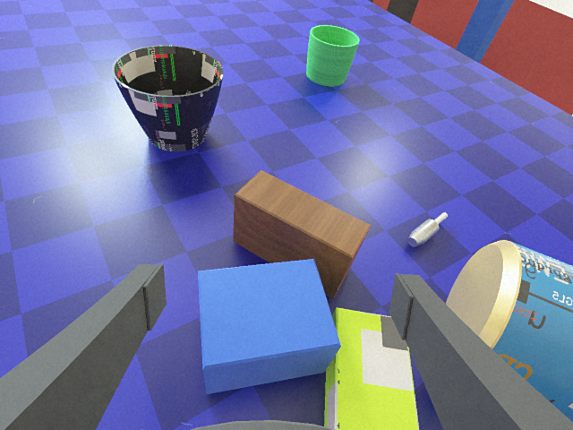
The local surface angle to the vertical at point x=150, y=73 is 14 deg.
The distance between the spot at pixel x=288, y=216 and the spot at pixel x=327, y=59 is 22 cm.
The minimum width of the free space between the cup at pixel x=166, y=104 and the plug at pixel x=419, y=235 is 16 cm.
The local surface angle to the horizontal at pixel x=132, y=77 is 77 deg.
